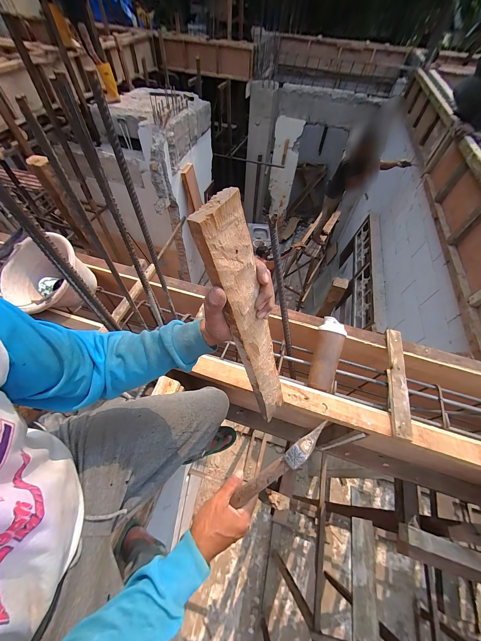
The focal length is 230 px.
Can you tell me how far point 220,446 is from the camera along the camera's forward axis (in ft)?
3.136

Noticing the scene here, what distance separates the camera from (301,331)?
76.3 cm

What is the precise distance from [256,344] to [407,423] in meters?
0.520

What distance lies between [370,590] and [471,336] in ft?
5.375

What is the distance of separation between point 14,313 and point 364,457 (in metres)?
1.095

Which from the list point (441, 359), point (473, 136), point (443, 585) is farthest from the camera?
point (473, 136)

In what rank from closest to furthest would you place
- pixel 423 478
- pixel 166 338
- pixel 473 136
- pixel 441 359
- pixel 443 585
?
pixel 166 338
pixel 441 359
pixel 423 478
pixel 443 585
pixel 473 136

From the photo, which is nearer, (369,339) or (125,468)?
(125,468)

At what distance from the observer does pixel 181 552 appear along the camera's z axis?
320 millimetres

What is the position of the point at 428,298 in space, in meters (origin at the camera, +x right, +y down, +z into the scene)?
(1.434, -0.169, 1.745)

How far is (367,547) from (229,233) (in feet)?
7.482

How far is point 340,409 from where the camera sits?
61.2 centimetres

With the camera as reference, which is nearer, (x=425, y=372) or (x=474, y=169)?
(x=425, y=372)

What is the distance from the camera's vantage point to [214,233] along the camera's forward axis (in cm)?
20.3

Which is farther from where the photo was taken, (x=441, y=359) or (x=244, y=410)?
(x=244, y=410)

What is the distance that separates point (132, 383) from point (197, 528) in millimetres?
235

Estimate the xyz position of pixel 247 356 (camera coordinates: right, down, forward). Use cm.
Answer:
(1.0, 5.4, 34.7)

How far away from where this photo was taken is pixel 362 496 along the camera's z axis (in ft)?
5.694

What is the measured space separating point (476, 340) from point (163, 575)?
1630 millimetres

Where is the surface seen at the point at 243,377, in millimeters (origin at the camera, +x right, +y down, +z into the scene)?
(9, 161, 653)

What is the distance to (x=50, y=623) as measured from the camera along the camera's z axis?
1.064 ft

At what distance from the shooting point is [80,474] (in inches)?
16.46

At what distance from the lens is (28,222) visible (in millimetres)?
272
